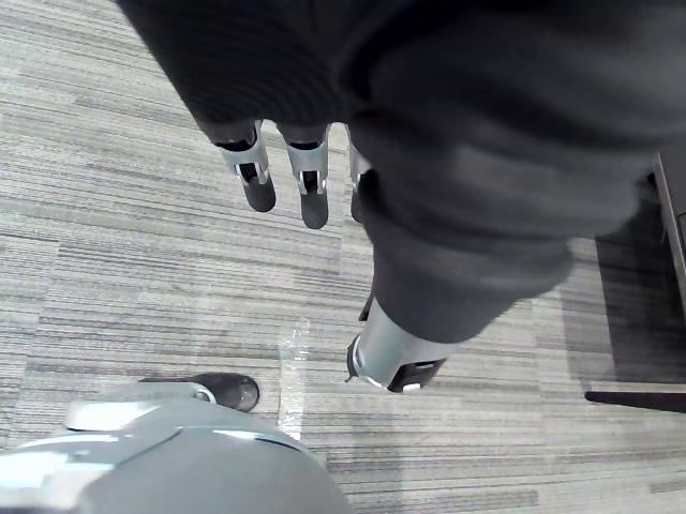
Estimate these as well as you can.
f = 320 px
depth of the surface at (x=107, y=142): 57.3 cm
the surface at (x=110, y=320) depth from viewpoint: 51.6 cm
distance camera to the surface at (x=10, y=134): 53.2 cm
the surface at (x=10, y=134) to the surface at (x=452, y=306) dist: 78.7 cm
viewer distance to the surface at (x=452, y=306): 7.0 cm
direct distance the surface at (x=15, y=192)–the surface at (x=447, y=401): 84.7 cm
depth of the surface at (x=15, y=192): 51.8 cm
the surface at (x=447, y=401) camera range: 66.0 cm
